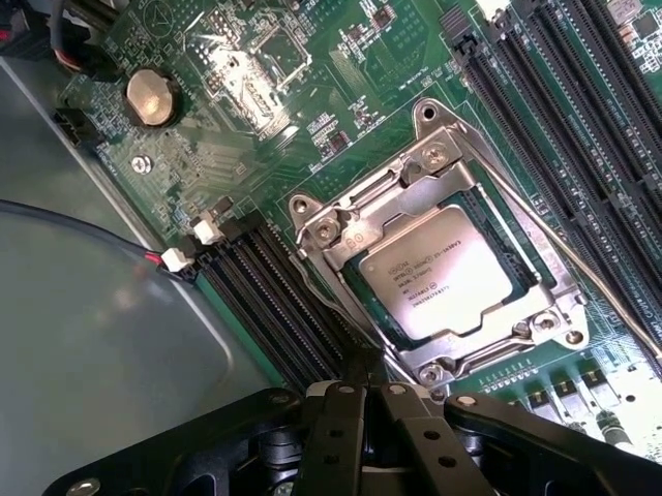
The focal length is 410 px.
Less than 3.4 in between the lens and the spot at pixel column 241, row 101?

no

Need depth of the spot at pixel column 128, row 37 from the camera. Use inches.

Estimated at 6.0 in.

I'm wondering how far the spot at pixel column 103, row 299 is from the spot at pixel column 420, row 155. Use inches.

About 4.8 in apart.

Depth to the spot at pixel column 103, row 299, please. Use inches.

Its depth is about 5.7 in.

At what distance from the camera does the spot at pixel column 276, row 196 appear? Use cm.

The depth is 15.9 cm.

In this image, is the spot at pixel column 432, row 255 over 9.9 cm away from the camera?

yes

